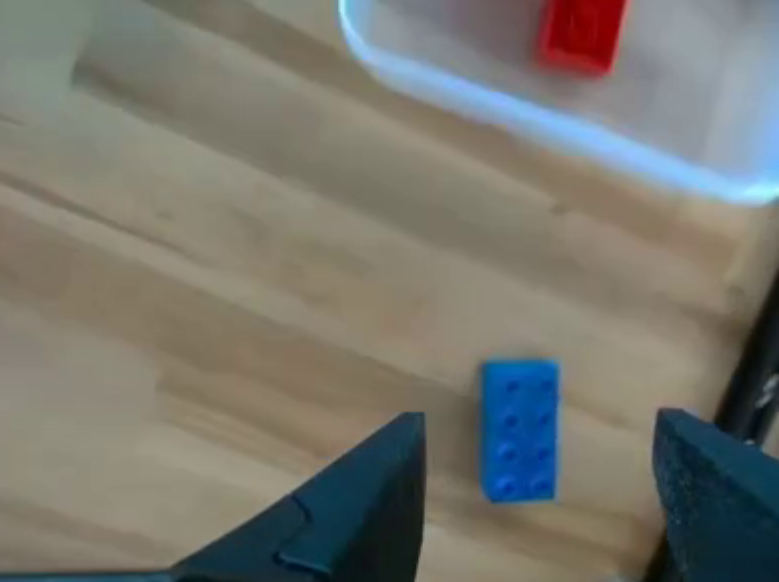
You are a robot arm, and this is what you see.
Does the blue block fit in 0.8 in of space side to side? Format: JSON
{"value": false}
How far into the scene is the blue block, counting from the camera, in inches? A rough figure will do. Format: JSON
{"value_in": 12}
